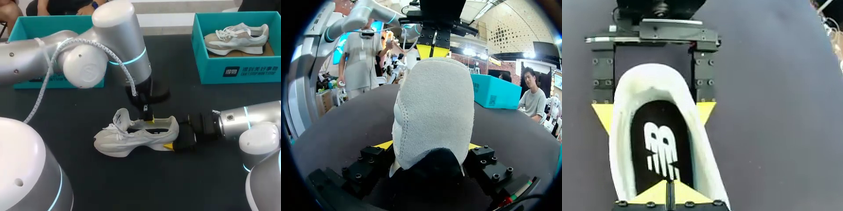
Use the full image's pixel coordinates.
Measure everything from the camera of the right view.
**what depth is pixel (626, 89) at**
approximately 14.9 cm

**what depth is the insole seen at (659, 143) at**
approximately 18.6 cm

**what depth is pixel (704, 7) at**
approximately 29.0 cm

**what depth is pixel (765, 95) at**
approximately 27.3 cm

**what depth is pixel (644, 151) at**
approximately 18.1 cm

